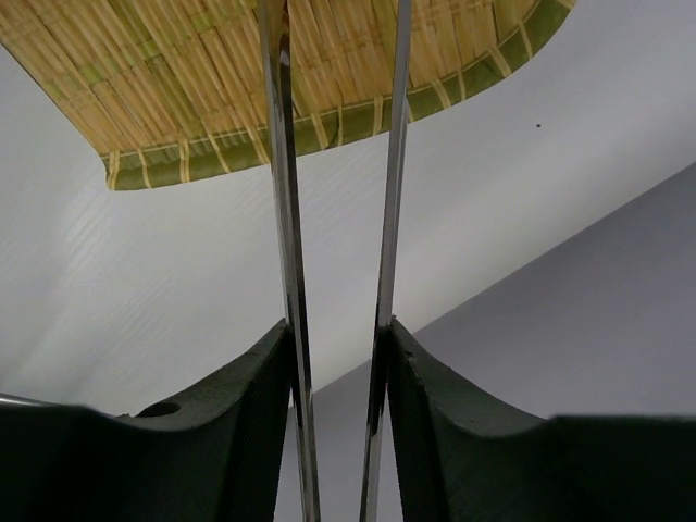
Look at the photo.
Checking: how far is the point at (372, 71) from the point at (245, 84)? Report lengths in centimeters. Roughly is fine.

5 cm

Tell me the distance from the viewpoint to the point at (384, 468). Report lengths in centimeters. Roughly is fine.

41 cm

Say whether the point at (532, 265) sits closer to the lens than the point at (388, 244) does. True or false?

false

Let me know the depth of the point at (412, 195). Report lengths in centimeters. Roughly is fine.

26 cm

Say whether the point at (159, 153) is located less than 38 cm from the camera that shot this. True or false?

true

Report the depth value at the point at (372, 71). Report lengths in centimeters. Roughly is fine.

17 cm

